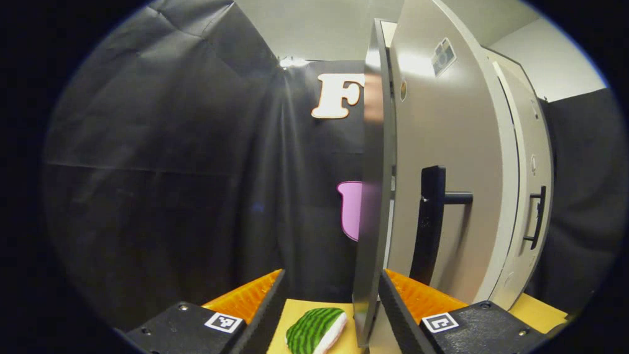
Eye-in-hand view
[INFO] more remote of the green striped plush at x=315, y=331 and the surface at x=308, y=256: surface at x=308, y=256
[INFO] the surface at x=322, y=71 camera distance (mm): 797
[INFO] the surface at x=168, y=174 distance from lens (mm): 324
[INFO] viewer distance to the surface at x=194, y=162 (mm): 407
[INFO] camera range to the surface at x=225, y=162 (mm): 534
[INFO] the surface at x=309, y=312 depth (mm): 501
